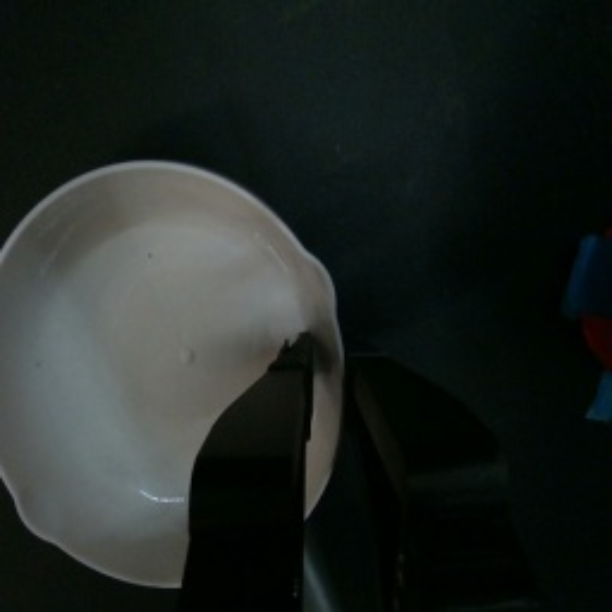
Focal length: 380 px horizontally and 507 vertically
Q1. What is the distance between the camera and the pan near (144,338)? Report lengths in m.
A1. 0.138m

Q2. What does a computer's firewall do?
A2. Filters network traffic

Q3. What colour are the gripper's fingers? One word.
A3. Black

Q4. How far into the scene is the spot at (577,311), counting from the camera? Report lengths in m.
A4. 0.147m

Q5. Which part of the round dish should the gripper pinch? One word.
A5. Rim

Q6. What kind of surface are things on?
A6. They are on a dark, plain surface.

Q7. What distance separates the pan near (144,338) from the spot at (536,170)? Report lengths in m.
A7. 0.154m

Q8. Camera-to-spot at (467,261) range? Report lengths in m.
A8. 0.146m

